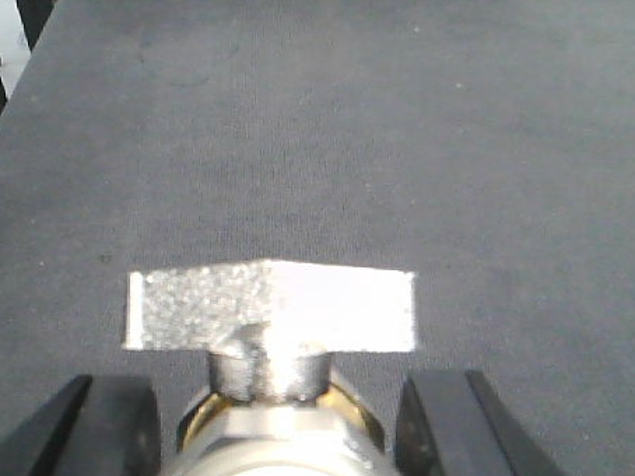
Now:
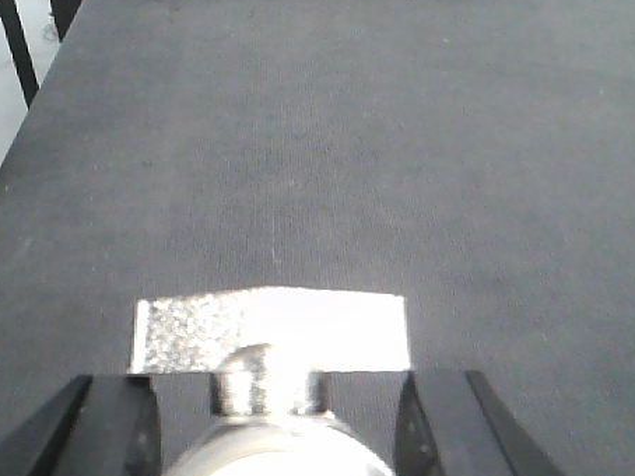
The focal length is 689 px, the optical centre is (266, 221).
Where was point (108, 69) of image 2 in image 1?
[66, 121]
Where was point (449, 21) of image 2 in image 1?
[461, 59]
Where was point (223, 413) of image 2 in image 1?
on the gripper
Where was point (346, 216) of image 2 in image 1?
hidden
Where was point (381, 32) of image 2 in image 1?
[383, 73]
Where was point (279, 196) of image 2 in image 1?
hidden
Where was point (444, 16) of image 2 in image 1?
[454, 52]
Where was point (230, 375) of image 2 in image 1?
moved
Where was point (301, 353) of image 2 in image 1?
moved
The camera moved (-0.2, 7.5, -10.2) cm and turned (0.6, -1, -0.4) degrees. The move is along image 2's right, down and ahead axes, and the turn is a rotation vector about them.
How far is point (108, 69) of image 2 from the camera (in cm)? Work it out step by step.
Same point in image 1: (66, 121)
Lens distortion: small
With the camera's turn undone = (66, 121) rotated by (-0.6, 1, 0.4) degrees = (80, 127)
Shift in y = 127 − 69 = 58 px
Pixels from centre = 127 − 221 = -94 px
Depth = (focal length × move down − pixels from centre × move ahead) ÷ shift = (689 × 7.5 − (-94) × (-10.2)) ÷ 58 = (5167.5 − 958.8) ÷ 58 = 4208.7 ÷ 58 = 72.6 cm
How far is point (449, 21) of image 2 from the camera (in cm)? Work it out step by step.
Same point in image 1: (461, 59)
Lens distortion: small
With the camera's turn undone = (461, 59) rotated by (-0.6, 1, 0.4) degrees = (475, 67)
Shift in y = 67 − 21 = 46 px
Pixels from centre = 67 − 221 = -154 px
Depth = (focal length × move down − pixels from centre × move ahead) ÷ shift = (689 × 7.5 − (-154) × (-10.2)) ÷ 46 = (5167.5 − 1570.8) ÷ 46 = 3596.7 ÷ 46 = 78.2 cm
